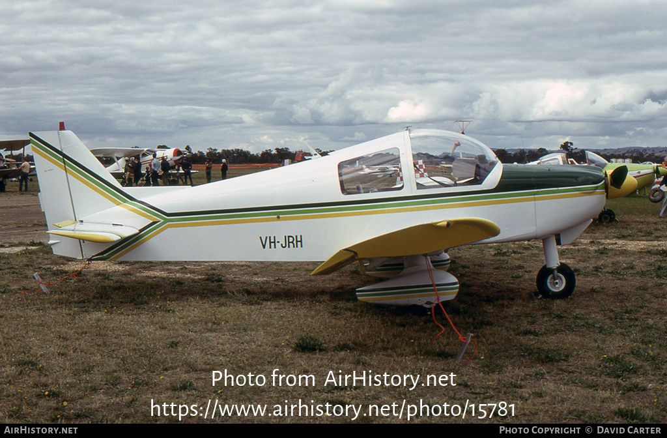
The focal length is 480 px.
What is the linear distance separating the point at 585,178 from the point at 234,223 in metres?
4.47

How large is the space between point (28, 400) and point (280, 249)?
310 cm

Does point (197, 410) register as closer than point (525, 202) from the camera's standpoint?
Yes

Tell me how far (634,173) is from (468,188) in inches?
581

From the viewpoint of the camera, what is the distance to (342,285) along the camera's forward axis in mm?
7559

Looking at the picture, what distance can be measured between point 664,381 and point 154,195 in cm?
616

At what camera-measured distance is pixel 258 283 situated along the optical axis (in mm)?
7598

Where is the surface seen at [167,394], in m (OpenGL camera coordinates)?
(-1.33, -1.41, -3.88)

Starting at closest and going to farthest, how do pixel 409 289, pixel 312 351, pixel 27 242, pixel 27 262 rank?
pixel 312 351 < pixel 409 289 < pixel 27 262 < pixel 27 242

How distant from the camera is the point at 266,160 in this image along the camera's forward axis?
240 feet

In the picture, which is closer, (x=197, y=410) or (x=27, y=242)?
(x=197, y=410)

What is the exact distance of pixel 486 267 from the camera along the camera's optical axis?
8.51 m

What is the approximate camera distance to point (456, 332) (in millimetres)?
5117

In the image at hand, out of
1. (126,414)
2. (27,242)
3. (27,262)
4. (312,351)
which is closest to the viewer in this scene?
(126,414)

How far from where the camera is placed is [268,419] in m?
3.49

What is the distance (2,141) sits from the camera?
27.6 m

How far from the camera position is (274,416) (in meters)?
3.54

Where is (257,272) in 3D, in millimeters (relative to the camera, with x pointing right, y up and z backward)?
(-1324, -926, -8406)

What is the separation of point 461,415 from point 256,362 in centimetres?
192

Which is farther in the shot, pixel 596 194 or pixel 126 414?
pixel 596 194

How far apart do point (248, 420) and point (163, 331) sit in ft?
7.23

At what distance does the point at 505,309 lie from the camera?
6.12 meters

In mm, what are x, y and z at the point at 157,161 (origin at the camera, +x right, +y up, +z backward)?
(-11521, 3741, -31625)
